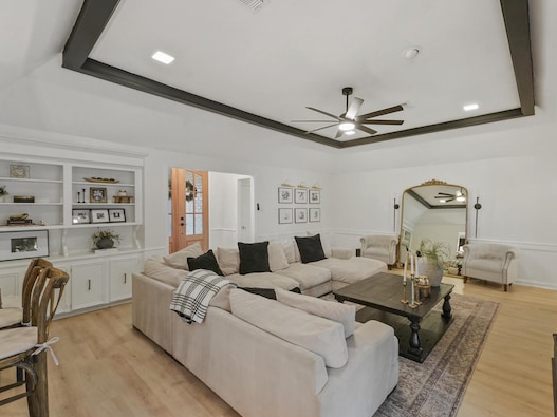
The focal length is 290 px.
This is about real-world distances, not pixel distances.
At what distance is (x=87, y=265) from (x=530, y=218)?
7.21 metres

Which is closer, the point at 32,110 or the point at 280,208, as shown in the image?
the point at 32,110

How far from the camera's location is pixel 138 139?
4.42 m

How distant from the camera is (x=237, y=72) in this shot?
3082mm

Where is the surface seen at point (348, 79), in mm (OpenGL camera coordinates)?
(788, 1438, -3148)

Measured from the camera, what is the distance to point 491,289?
468 centimetres

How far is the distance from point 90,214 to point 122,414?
10.3ft

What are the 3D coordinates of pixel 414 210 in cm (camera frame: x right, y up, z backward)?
(314, -5, -638)

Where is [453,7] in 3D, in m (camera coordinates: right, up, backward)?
(1.26, 1.44, -1.96)

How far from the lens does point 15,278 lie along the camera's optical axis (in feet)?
11.9

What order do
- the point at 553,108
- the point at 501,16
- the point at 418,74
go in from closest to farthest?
the point at 501,16, the point at 418,74, the point at 553,108

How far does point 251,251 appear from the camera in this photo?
4.24m

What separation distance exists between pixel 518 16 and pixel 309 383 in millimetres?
2694

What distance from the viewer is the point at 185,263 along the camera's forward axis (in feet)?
11.6

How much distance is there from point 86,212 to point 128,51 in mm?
2640

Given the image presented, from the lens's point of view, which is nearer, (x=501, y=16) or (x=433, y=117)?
(x=501, y=16)

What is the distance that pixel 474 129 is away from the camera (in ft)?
15.1

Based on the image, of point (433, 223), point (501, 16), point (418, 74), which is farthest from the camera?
point (433, 223)

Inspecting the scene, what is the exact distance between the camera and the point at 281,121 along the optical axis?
4.80m

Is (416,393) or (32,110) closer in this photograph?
(416,393)

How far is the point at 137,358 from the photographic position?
2.82 m

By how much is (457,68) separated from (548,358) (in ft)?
9.68

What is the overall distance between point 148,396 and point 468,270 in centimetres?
521
